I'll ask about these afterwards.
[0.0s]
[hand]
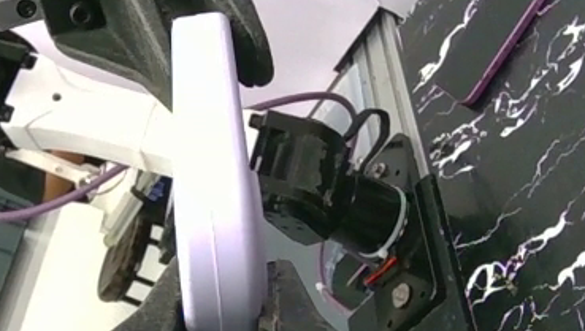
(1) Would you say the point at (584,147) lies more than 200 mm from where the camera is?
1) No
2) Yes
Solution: 2
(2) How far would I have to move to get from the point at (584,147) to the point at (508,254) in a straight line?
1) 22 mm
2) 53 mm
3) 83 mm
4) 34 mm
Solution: 3
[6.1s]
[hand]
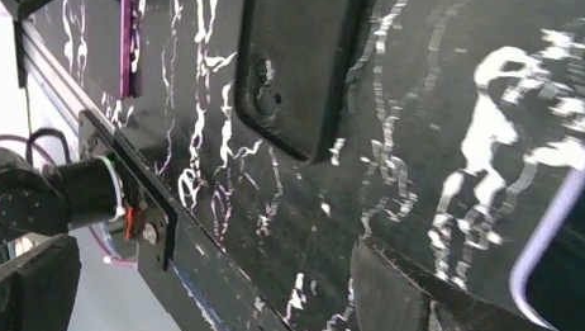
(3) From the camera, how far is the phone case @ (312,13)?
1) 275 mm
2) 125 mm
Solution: 1
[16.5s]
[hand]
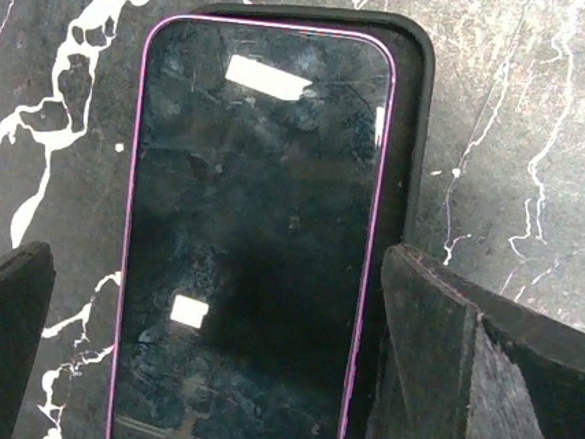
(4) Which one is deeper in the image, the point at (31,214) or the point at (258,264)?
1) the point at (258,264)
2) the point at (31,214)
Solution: 2
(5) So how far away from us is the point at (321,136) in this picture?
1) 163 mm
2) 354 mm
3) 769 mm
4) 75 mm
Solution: 1
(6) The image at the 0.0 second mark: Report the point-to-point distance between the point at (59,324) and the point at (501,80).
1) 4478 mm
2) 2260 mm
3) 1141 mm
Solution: 2
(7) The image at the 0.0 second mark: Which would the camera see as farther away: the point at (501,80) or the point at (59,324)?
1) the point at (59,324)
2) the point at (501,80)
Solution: 1
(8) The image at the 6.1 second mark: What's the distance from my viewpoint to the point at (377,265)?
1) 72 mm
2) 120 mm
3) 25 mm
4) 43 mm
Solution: 2
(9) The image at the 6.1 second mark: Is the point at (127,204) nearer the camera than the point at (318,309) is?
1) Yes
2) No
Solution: 2
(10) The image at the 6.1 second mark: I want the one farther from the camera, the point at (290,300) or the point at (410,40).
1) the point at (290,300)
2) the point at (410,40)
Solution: 1
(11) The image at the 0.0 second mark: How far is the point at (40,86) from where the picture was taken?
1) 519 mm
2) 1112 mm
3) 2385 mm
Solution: 1
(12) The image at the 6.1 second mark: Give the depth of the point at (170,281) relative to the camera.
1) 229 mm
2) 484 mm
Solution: 2
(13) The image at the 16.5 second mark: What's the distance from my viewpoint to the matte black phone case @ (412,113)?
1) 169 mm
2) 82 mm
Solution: 1
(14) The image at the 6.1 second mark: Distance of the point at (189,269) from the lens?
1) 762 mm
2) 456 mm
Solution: 2
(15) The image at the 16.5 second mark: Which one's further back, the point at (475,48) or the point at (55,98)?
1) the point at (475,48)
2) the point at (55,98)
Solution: 2
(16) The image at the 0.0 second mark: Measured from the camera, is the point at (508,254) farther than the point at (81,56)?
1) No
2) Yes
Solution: 2
